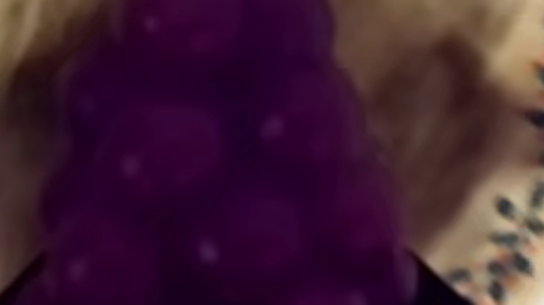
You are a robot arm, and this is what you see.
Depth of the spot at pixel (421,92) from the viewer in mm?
It's roughly 148 mm from the lens.
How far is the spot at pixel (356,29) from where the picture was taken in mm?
141 mm, roughly.
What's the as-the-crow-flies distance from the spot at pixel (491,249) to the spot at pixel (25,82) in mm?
Around 124 mm, point to point.
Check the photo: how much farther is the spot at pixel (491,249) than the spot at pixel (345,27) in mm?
About 25 mm further away.
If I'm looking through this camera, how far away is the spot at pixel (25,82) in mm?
I'd estimate 135 mm.
